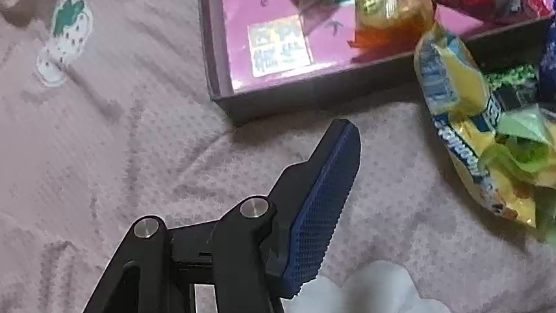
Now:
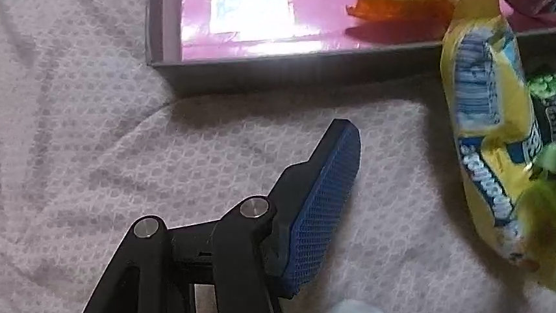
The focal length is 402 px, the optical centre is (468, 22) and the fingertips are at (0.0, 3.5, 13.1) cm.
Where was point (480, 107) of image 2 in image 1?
[439, 90]
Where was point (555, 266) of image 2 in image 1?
[534, 214]
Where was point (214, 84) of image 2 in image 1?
[260, 111]
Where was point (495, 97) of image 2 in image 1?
[448, 81]
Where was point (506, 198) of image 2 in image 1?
[476, 158]
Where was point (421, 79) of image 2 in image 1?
[413, 84]
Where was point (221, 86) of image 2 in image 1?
[265, 111]
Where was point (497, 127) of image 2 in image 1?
[456, 104]
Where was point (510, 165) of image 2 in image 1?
[477, 133]
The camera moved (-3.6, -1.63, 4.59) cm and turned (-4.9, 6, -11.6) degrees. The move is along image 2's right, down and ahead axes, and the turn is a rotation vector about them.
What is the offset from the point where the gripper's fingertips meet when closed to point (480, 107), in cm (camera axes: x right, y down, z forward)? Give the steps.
Match in image 1: (439, 90)
Lens distortion: small
Corrected for the turn = (439, 90) rotated by (4.9, -6, 11.6) degrees = (387, 45)
Shift in x = 387 − 480 = -93 px
Pixels from centre = 387 − 468 = -81 px
Depth = (focal length × move right − pixels from centre × move ahead) ÷ shift = (402 × (-3.6) − (-81) × 4.59) ÷ (-93) = (-1447.2 − (-371.79)) ÷ (-93) = -1075.41 ÷ (-93) = 11.6 cm
Right of the camera = (x − centre x) × depth ÷ focal length = (480 − 468) × 11.6 ÷ 402 = 0.3 cm
Down from the camera = (y − centre y) × depth ÷ focal length = (107 − 22) × 11.6 ÷ 402 = 2.5 cm
From the fingertips = (right, down, depth) − fingertips = (0.3, 2.5, 11.6) − (0.0, 3.5, 13.1) = (0.3, -1.0, -1.5) cm
Between the fingers? maybe
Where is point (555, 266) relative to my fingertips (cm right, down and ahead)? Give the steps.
Match in image 1: (534, 214)
Lens distortion: too large to triangulate
Depth ≈ 12.5 cm
Right of the camera ≈ 3.2 cm
Down from the camera ≈ 8.9 cm
From the fingertips = (right, down, depth) − fingertips = (3.2, 8.9, 12.5) − (0.0, 3.5, 13.1) = (3.2, 5.4, -0.6) cm
Between the fingers? no
